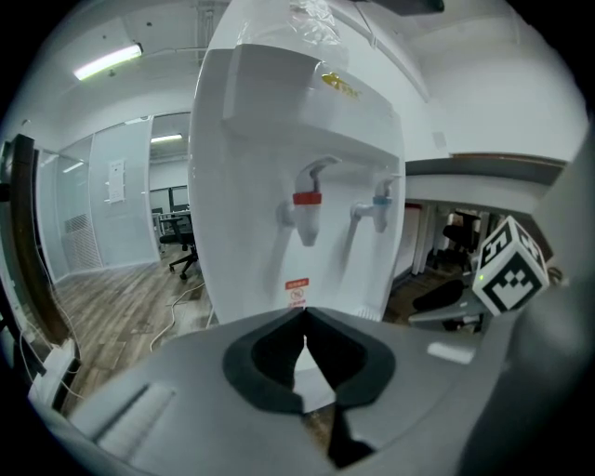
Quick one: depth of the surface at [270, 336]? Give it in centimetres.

6.2 cm

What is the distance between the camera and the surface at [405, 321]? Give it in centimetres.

63.9 cm

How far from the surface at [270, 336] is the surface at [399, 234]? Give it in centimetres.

26.0 cm

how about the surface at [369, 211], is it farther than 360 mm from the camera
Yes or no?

no

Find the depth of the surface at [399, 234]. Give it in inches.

8.7 in

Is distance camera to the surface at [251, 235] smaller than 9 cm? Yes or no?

no

